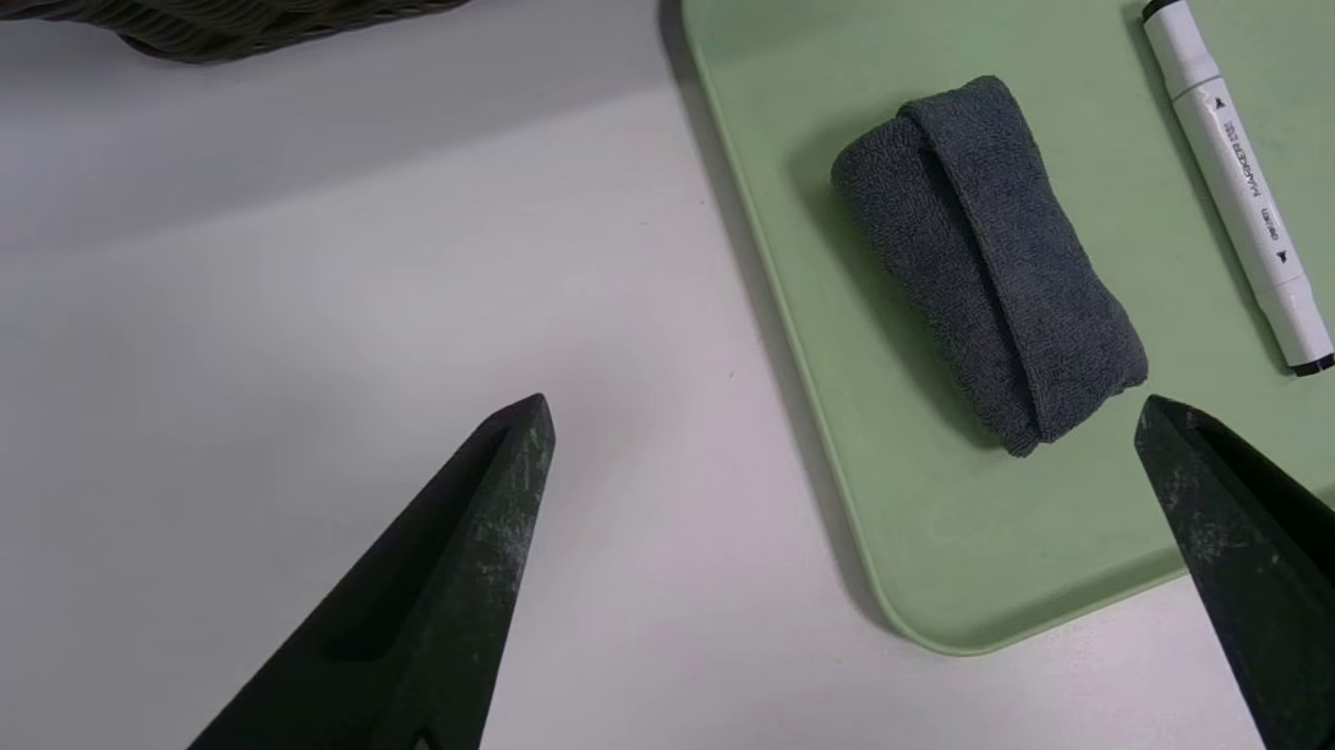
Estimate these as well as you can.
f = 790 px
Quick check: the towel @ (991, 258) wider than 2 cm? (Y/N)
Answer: Y
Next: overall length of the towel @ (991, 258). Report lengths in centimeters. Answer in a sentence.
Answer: Along its longest axis, the towel @ (991, 258) measures 11.5 cm.
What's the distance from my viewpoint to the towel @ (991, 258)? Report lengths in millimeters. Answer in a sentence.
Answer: The z-distance from the camera to the towel @ (991, 258) is 243 mm.
